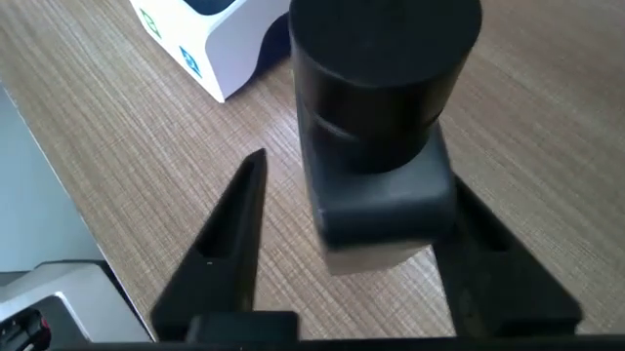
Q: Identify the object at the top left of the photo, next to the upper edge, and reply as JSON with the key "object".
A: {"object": "white box-like container with small green and blue markings"}
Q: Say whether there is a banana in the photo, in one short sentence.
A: No, there is no banana in view.
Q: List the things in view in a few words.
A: black-topped object, white box-like container, grey device, black gripper fingers, wood-grain surface
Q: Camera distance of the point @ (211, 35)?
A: 16.1 cm
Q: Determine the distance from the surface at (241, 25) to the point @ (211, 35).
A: 1.8 cm
